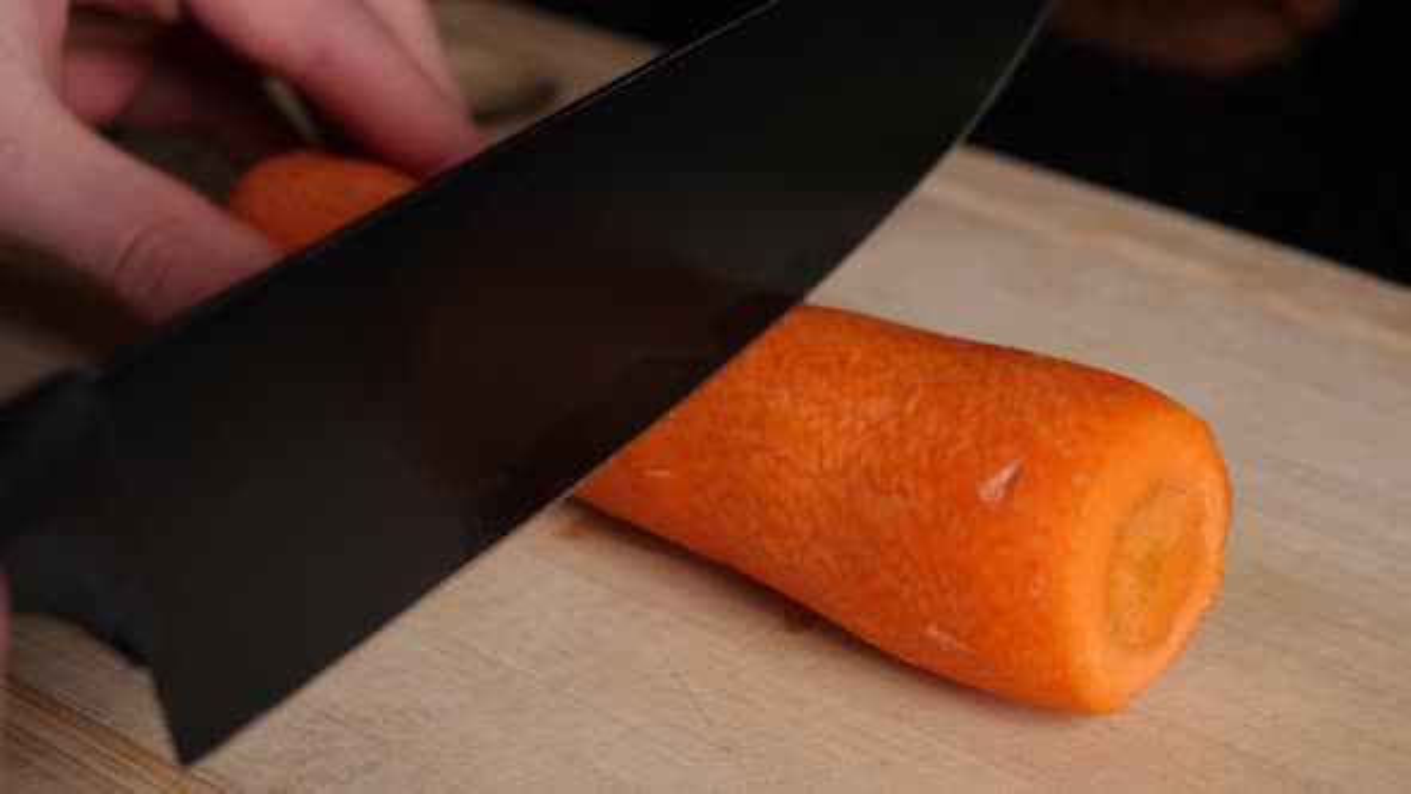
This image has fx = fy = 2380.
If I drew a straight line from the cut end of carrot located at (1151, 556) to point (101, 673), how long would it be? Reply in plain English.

Taking depth into account, the cut end of carrot located at (1151, 556) and point (101, 673) are 12.7 cm apart.

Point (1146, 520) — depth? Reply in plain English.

Along the camera's viewing axis, point (1146, 520) is 27.5 cm out.

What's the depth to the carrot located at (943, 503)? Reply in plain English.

The photo places the carrot located at (943, 503) at a depth of 27.7 cm.

